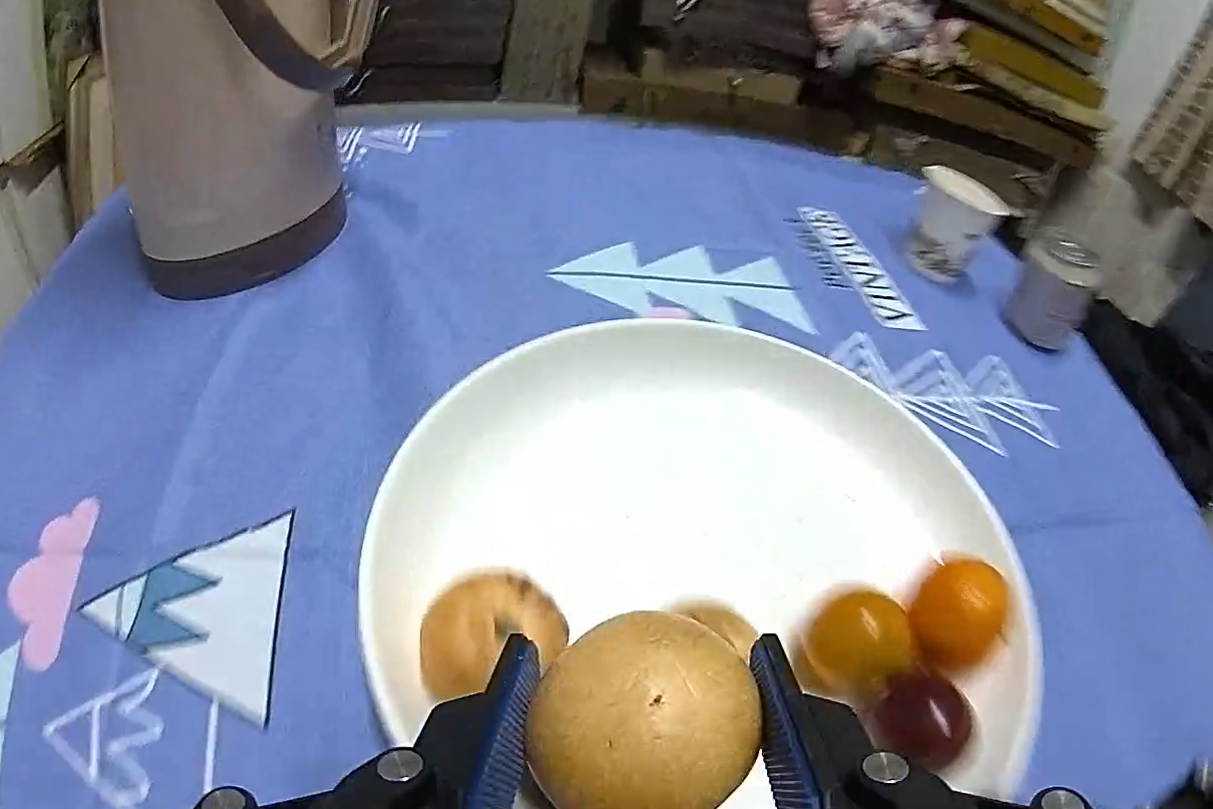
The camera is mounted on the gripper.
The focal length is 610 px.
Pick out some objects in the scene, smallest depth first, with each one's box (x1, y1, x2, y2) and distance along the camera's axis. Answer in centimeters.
- dark red fruit: [866, 668, 974, 771]; 17.3 cm
- orange fruit: [800, 590, 918, 703]; 19.2 cm
- orange fruit: [908, 557, 1010, 668]; 19.2 cm
- silver can: [1002, 233, 1103, 350]; 37.1 cm
- white paper cup: [904, 166, 1012, 281]; 39.6 cm

